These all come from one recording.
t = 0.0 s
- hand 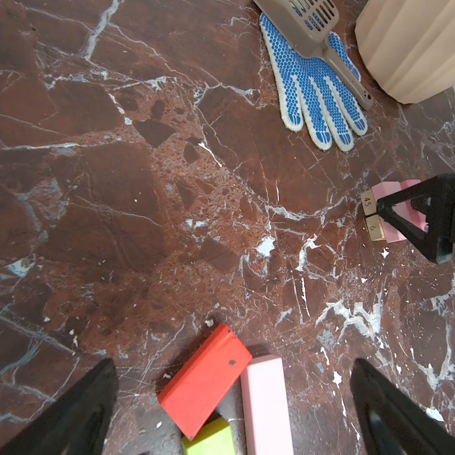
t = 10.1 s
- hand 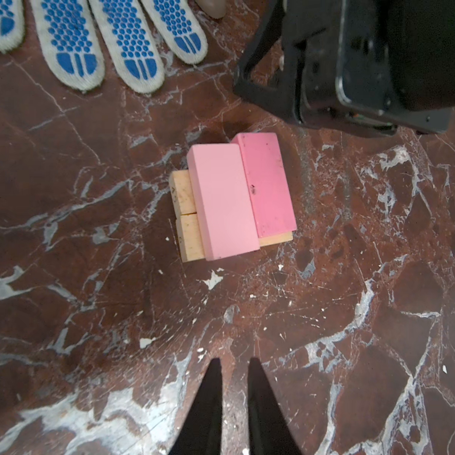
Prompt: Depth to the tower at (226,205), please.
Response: Approximately 14 cm

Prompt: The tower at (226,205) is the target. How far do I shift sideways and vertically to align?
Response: Left by 0 cm, up by 3 cm

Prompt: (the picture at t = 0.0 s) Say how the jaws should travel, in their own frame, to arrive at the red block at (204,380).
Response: Left by 2 cm, down by 7 cm, forward by 4 cm

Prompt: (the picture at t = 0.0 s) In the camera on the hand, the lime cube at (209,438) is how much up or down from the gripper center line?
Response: Down by 9 cm

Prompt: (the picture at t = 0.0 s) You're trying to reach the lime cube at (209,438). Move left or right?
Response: Left

